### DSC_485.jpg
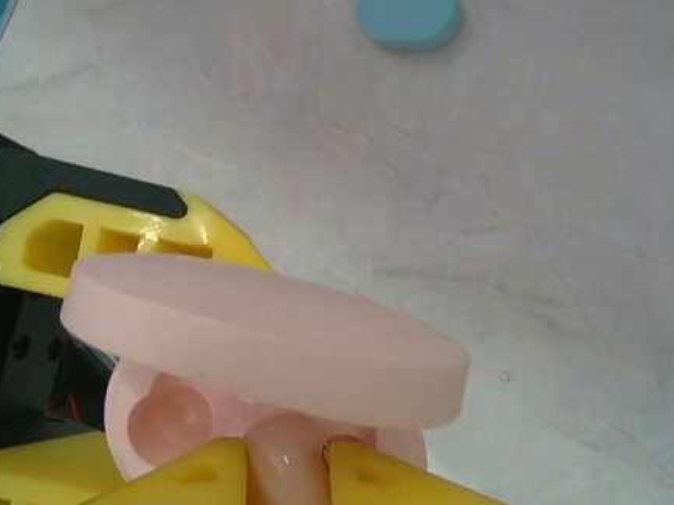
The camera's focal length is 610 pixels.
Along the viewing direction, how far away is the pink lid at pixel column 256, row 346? 70 mm
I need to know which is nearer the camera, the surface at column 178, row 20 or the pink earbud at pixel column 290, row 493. the pink earbud at pixel column 290, row 493
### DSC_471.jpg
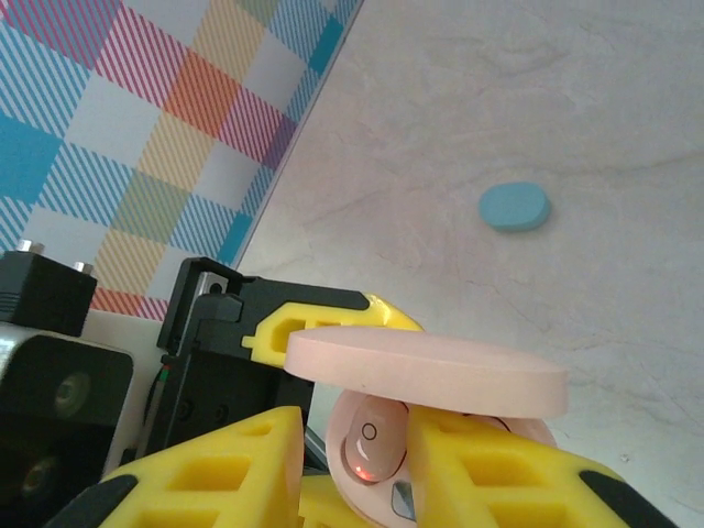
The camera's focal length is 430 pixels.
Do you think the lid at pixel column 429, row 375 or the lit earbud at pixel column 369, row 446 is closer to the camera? the lid
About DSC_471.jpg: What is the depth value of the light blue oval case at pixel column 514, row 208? 380 mm
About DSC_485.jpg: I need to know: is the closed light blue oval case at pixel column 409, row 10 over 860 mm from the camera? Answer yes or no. no
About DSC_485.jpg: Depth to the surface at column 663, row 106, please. 319 mm
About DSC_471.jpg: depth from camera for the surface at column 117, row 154 554 mm
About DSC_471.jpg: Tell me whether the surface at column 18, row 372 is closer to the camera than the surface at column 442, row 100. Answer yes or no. yes
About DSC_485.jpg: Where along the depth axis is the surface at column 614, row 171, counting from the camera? 326 mm
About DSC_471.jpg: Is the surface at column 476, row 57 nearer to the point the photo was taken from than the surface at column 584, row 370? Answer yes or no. no
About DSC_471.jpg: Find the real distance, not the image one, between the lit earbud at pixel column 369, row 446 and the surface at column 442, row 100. 456 mm
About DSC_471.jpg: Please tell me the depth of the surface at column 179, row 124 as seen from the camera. 592 mm
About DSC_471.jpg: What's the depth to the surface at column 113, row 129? 541 mm
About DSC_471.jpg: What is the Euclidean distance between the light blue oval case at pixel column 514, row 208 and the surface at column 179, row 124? 457 mm
